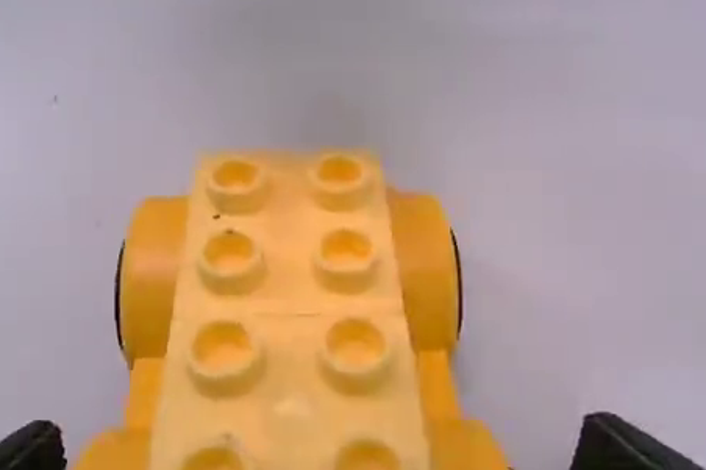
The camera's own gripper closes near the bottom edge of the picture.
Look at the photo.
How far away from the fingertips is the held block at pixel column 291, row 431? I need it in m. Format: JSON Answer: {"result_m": 0.028}
